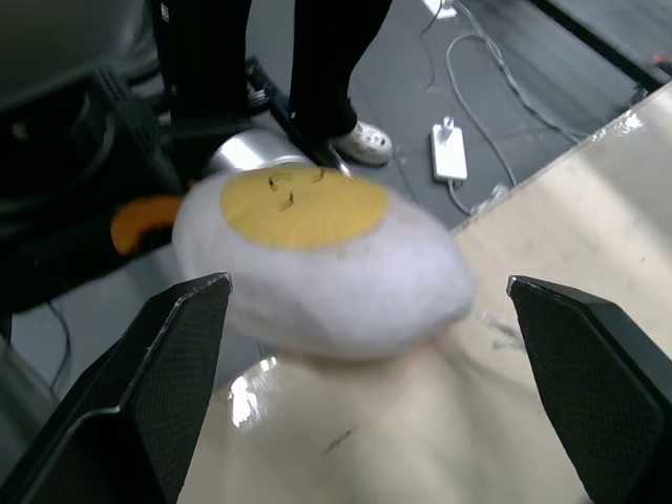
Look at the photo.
| the surface at (72, 81) to the white egg-shaped soft toy at pixel (315, 253) straight line (millimetres) | 129 |
| spatial distance the surface at (636, 194) to the surface at (530, 216) (millimetres) | 53 |
| which nearer the surface at (72, 81) vs the white egg-shaped soft toy at pixel (315, 253) | white egg-shaped soft toy at pixel (315, 253) |
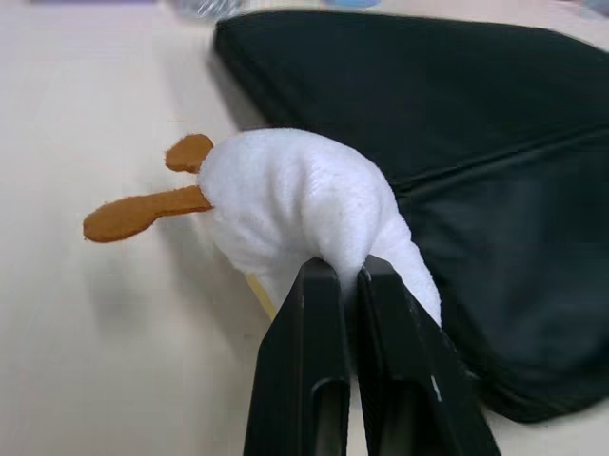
| the surface at (329, 265) to the white soft toy at pixel (305, 208) straight line (millimetres) | 16 |
| spatial distance the surface at (117, 207) to the surface at (186, 429) (millimetres) | 76 |
| which nearer the white soft toy at pixel (305, 208) vs the surface at (72, 261) | white soft toy at pixel (305, 208) |
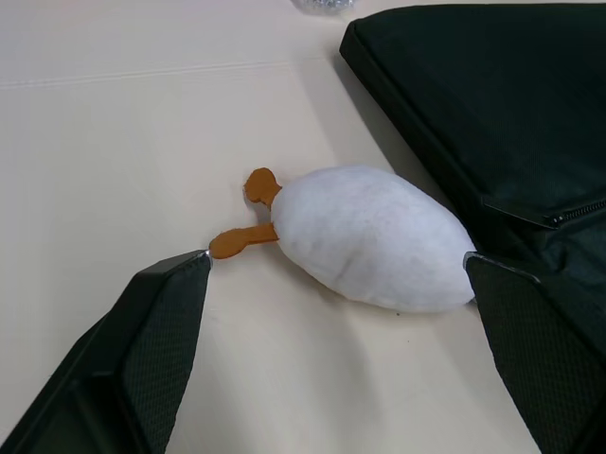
| the toy at pixel (369, 237) to the surface at (190, 359) straight line (millimetres) | 87 |
| spatial distance the surface at (406, 339) to the surface at (342, 21) (millimetres) | 301 |
| which nearer the surface at (190, 359) vs the toy at pixel (369, 237) | surface at (190, 359) |
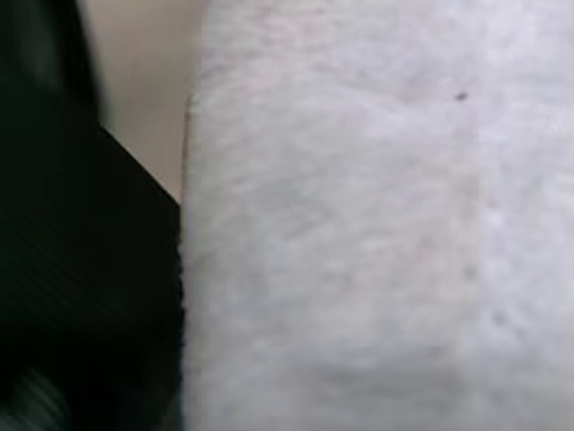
| the surface at (497, 319) to the toy at pixel (445, 302) straight line (millimetres) | 5 |
| spatial distance the surface at (555, 325) to the surface at (477, 375) (millimetres) | 9 |
